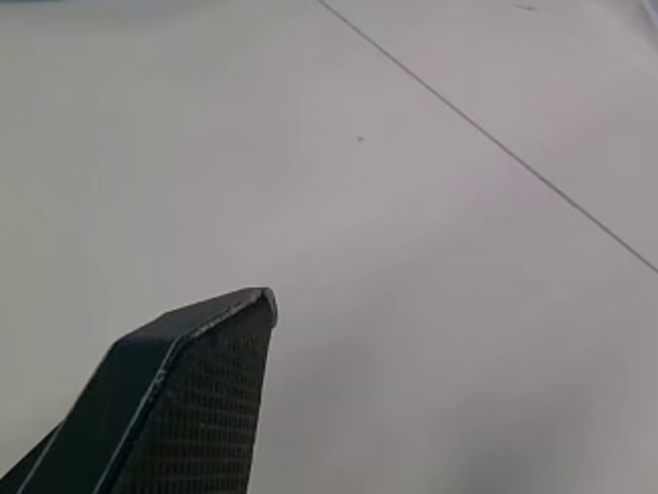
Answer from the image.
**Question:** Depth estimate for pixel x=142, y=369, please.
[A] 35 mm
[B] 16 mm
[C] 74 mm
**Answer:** [C]

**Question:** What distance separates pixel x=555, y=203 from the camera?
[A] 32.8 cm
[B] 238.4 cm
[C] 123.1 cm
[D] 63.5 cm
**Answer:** [A]

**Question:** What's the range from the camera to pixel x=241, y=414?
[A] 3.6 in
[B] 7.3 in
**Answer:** [A]

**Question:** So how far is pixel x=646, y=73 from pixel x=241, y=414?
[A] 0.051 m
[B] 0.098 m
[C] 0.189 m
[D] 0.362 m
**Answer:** [D]

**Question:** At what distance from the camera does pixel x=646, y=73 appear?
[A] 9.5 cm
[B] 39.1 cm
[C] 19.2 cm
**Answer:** [B]

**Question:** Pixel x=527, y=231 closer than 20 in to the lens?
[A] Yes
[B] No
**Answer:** [A]

